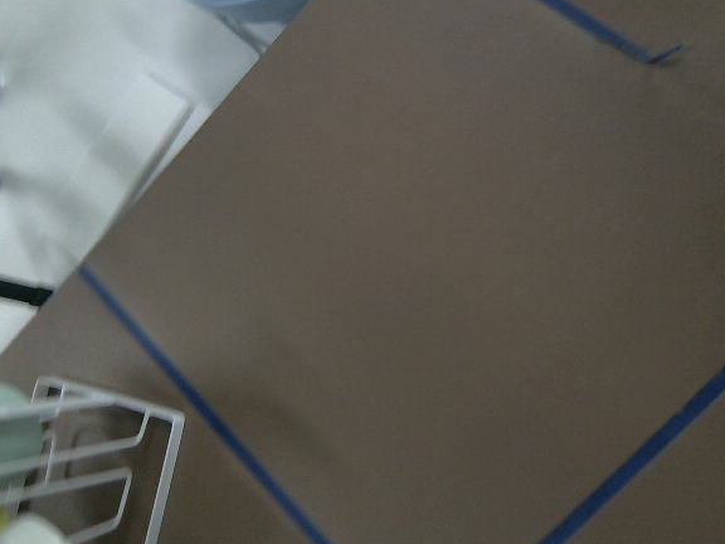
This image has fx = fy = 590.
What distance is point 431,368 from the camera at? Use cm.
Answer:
That's 39.3 cm.
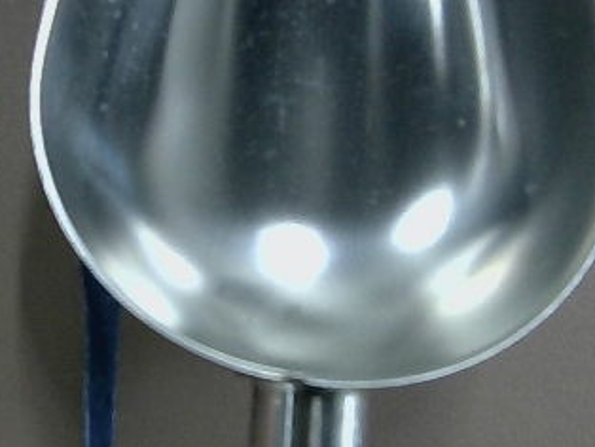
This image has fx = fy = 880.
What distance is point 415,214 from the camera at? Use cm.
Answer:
That's 16.0 cm.
